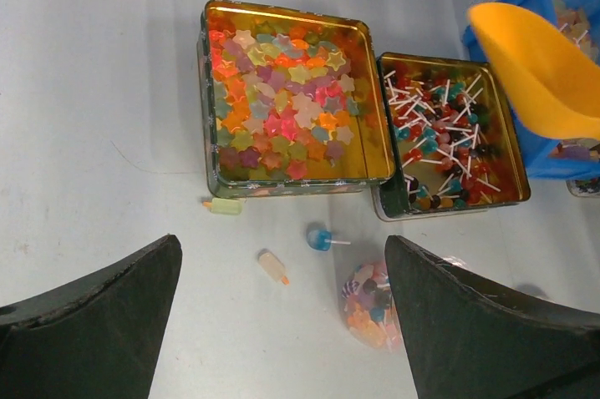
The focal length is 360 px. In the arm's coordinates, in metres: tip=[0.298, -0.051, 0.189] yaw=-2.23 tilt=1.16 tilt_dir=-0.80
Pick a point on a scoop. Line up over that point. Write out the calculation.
Scoop: at (573, 103)
Where the gripper would land: (216, 271)
Error right in the picture ≈ 0.202 m
Error up in the picture ≈ 0.101 m
Picture right, in the arm's axes = (cos(yaw), sin(yaw)) = (cos(-2.23), sin(-2.23)) = (-0.612, -0.790)
Picture up, in the arm's axes = (-sin(yaw), cos(yaw)) = (0.790, -0.612)
Move = error right · picture right + error up · picture up = 0.202 · (-0.612, -0.790) + 0.101 · (0.790, -0.612) = (-0.044, -0.221) m
Goal = tip + move = (0.298, -0.051) + (-0.044, -0.221) = (0.254, -0.272) m
Distance to move = √((-0.044)² + (-0.221)²) = 0.225 m
Lined up to begin with (within 0.02 m)? 0.225 ≥ 0.02, so no
